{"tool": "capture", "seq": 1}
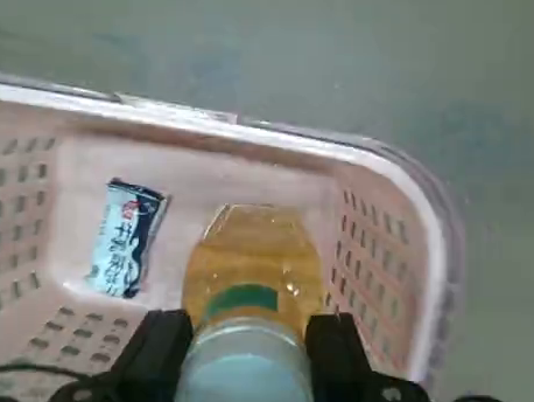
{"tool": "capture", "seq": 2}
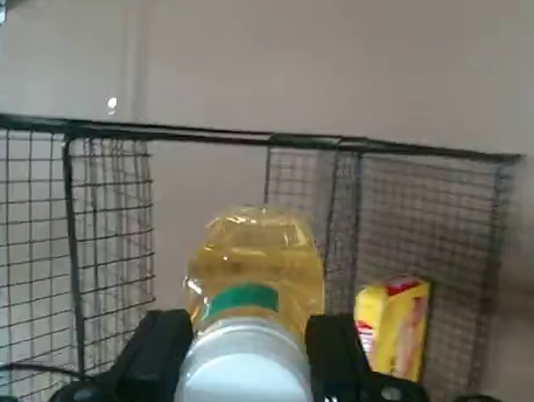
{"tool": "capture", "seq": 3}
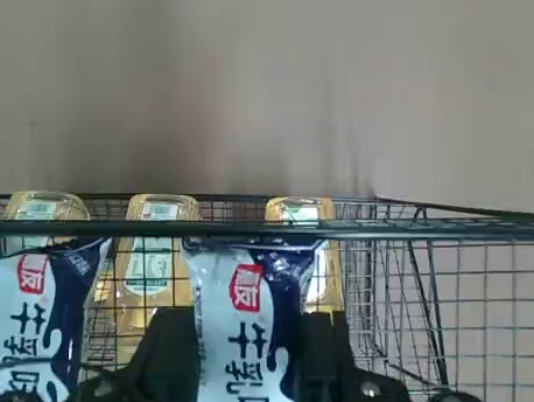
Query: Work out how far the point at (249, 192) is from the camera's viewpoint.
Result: roughly 21.6 inches
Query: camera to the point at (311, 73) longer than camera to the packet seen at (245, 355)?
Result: yes
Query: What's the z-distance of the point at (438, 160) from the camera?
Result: roughly 21.8 inches
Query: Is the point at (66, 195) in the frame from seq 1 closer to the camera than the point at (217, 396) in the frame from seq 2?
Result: no
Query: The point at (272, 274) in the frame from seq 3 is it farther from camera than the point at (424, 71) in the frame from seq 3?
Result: no
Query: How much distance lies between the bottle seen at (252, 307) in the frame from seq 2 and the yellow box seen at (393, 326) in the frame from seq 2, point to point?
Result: roughly 14.4 inches
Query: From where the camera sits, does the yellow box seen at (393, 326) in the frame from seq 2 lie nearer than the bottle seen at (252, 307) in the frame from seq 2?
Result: no
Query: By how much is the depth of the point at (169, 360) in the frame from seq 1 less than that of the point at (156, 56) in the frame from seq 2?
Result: 28.0 inches
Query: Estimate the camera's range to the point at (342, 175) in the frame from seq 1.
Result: roughly 13.8 inches
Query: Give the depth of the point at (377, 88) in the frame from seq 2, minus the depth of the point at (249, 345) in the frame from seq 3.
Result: 15.9 inches
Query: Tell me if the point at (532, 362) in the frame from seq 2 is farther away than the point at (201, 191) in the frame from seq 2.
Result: no
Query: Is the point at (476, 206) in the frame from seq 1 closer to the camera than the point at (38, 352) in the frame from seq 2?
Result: yes
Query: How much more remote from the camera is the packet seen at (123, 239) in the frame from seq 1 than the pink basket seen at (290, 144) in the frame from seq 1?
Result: roughly 6.0 inches
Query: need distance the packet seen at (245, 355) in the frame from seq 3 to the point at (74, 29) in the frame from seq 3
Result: roughly 20.8 inches
